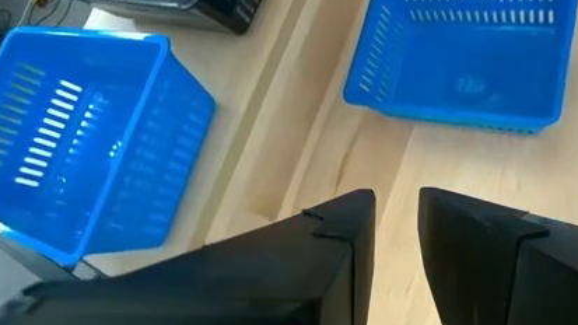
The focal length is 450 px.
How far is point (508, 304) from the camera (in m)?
0.062
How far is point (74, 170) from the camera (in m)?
0.300
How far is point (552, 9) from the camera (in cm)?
32.2
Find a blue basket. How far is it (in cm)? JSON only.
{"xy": [65, 168], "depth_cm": 30.3}
